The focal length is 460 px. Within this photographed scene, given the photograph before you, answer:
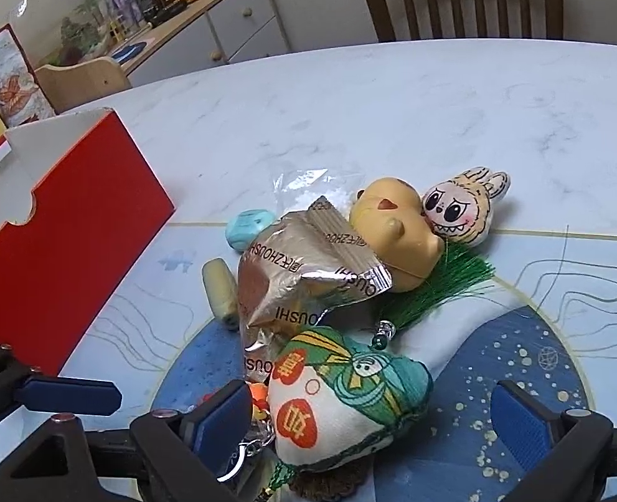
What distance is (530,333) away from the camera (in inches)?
8.47

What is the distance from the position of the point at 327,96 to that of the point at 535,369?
341 millimetres

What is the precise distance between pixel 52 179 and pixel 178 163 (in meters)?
0.178

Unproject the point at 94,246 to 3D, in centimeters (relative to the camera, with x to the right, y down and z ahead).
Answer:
(-16.6, -0.5, 33.3)

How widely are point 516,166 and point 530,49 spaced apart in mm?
203

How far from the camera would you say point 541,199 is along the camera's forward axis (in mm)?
273

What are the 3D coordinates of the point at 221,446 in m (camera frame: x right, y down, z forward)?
(-0.022, 0.047, 0.106)

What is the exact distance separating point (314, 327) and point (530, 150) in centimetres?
21.0

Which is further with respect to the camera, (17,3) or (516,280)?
(17,3)

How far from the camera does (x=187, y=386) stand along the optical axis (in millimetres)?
266

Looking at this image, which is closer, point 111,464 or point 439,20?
point 111,464

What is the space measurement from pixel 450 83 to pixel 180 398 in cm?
35.0

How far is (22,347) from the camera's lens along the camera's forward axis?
0.284 meters

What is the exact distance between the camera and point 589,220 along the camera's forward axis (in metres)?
0.249

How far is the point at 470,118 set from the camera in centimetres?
35.5

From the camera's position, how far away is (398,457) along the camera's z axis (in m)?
0.197

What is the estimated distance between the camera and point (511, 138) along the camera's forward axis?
12.76 inches

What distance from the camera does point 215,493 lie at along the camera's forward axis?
0.211 ft

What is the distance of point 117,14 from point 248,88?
69.8 centimetres

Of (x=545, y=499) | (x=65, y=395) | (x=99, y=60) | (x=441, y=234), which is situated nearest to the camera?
(x=545, y=499)

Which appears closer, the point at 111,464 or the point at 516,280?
the point at 111,464

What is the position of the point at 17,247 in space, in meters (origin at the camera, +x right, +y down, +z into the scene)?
(-0.202, -0.005, 0.276)

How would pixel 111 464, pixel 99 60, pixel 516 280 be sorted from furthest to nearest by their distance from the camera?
1. pixel 99 60
2. pixel 516 280
3. pixel 111 464
